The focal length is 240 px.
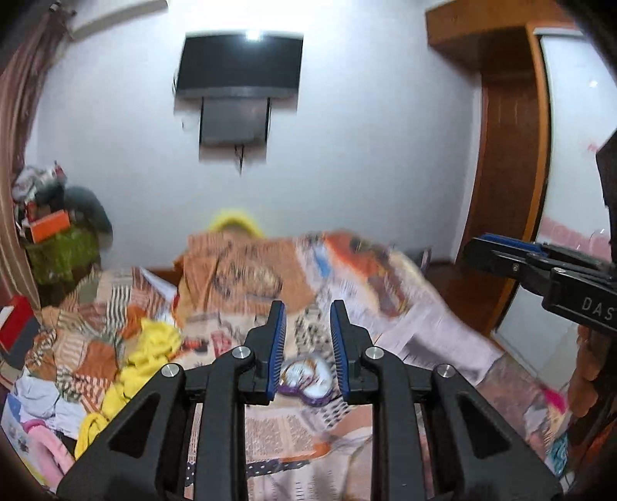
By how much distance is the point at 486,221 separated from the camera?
1667mm

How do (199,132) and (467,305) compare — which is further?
(467,305)

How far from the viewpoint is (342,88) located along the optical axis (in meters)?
1.279

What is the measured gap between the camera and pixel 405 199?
173.8cm

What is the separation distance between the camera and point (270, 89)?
1.120 meters

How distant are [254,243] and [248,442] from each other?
0.643m

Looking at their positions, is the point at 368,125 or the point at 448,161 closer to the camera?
the point at 368,125

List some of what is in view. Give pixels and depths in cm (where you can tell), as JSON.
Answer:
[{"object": "wooden wardrobe", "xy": [509, 154]}, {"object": "television", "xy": [239, 66], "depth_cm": 100.7}, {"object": "patterned bedspread", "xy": [405, 308], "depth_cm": 57.1}]

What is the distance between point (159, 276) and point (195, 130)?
2.882ft

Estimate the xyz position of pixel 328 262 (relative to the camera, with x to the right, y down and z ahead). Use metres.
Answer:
(0.069, 0.051, 0.856)

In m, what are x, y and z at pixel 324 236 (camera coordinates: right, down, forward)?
(0.063, -0.049, 0.959)

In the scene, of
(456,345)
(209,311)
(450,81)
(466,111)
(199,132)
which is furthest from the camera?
(466,111)

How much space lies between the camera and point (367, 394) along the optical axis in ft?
0.214

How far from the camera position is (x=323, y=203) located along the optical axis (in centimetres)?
157.0

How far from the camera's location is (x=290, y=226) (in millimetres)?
1574

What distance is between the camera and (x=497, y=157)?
4.770ft

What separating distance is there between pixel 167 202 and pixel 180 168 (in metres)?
0.226

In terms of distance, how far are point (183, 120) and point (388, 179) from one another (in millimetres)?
1448
